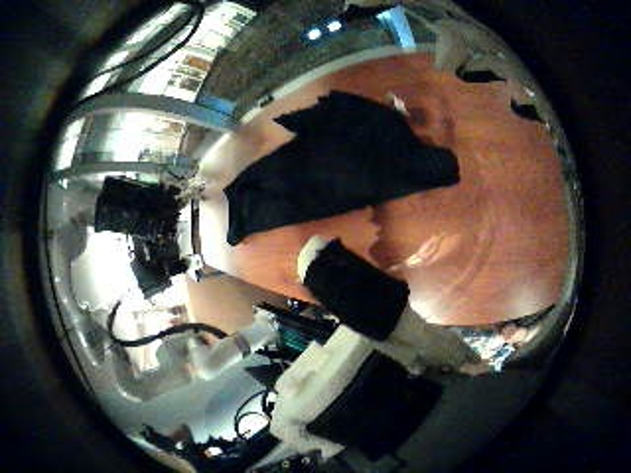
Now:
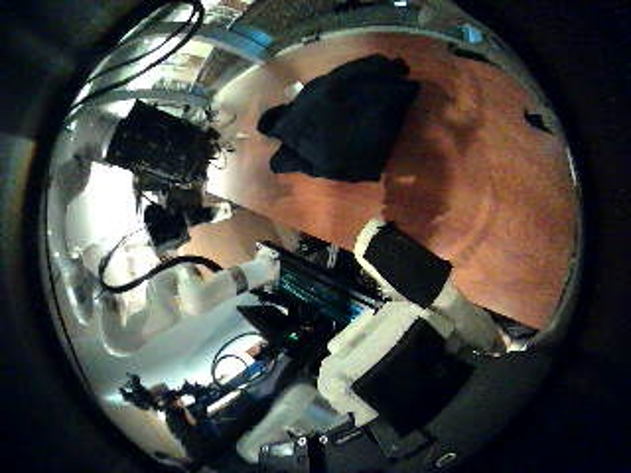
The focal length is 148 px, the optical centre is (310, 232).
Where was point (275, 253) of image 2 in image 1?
[270, 314]
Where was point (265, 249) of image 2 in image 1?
[262, 312]
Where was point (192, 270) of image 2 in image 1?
[200, 340]
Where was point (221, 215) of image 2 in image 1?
moved
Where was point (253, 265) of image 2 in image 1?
[253, 328]
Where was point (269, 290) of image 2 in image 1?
[274, 349]
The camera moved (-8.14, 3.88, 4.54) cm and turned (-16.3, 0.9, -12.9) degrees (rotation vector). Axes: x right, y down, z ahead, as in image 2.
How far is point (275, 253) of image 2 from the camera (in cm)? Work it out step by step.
Match in image 1: (270, 314)
Lens distortion: too large to triangulate
Depth ≈ 52.1 cm
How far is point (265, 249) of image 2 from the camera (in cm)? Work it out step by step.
Match in image 1: (262, 312)
Lens distortion: too large to triangulate
Depth ≈ 54.6 cm
